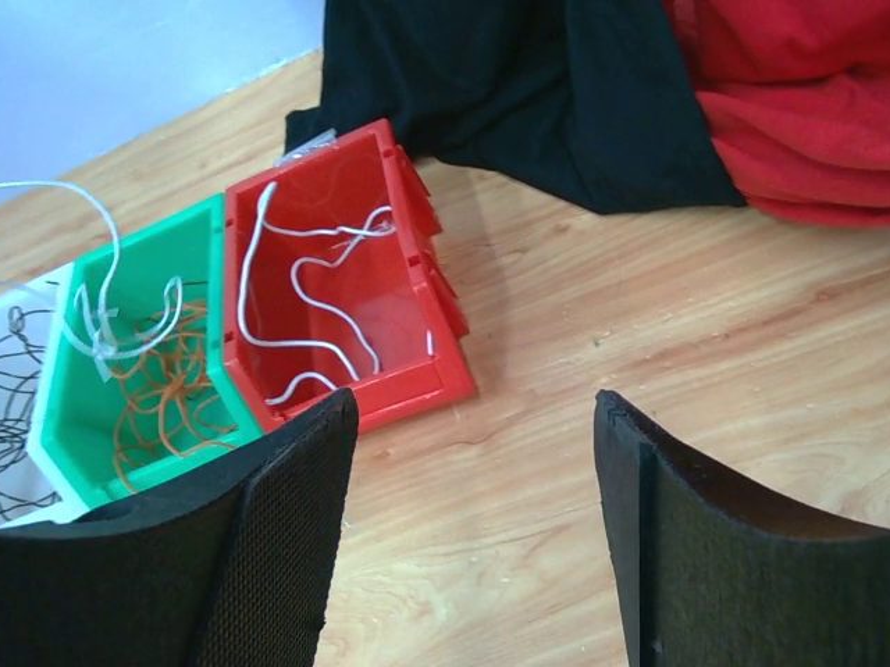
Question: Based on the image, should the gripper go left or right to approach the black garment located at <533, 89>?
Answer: right

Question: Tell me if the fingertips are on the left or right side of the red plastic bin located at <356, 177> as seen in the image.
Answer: right

